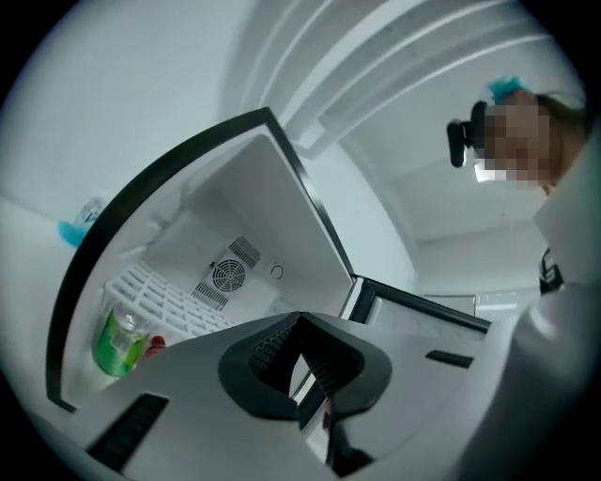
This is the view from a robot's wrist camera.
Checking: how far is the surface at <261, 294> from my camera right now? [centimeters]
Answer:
39.4 centimeters
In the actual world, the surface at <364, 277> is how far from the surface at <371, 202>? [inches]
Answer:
48.6 inches
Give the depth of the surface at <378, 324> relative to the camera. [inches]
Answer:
10.4 inches
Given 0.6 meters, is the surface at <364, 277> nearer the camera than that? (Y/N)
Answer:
Y
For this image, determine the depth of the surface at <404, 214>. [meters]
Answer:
1.751 meters
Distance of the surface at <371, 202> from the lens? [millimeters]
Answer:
1320 millimeters
